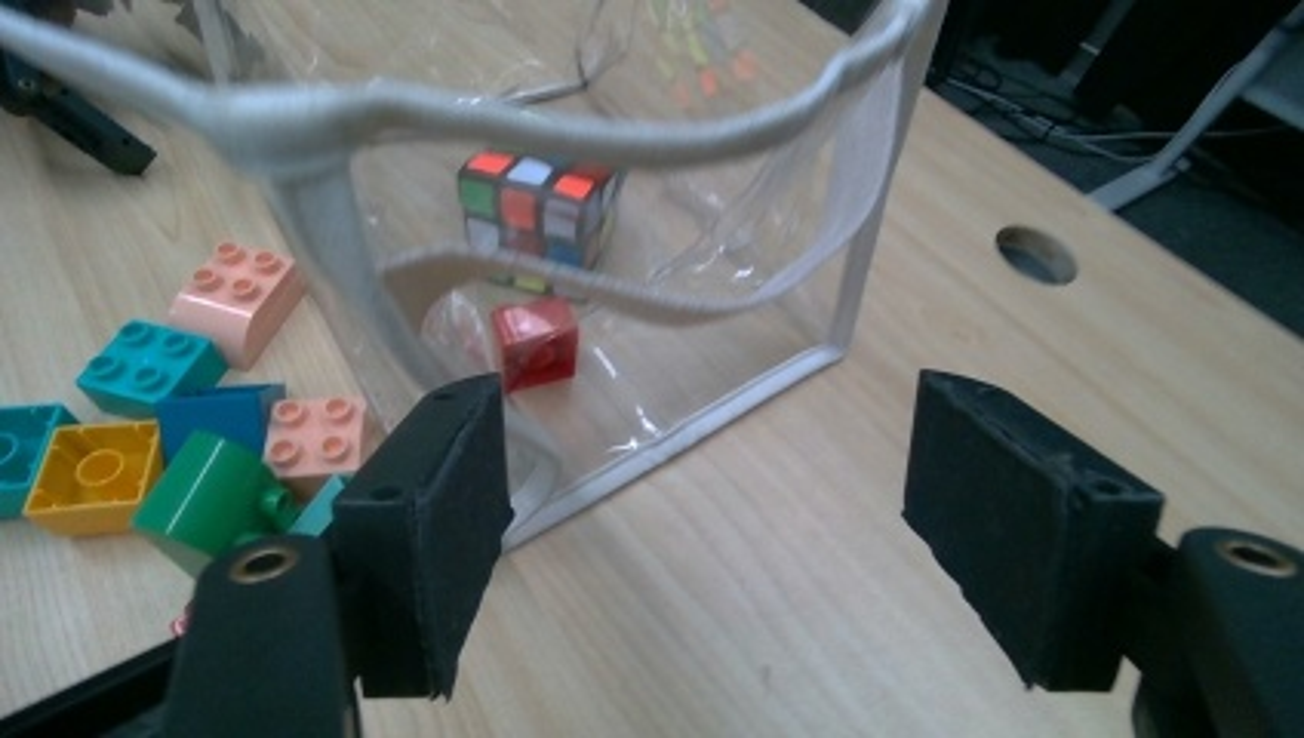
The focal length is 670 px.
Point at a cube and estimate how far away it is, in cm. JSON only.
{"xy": [539, 201], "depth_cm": 27.0}
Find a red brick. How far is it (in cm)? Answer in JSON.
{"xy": [533, 339], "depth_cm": 25.9}
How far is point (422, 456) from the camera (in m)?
0.072
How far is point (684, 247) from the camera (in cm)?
34.7
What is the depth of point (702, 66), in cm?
45.4
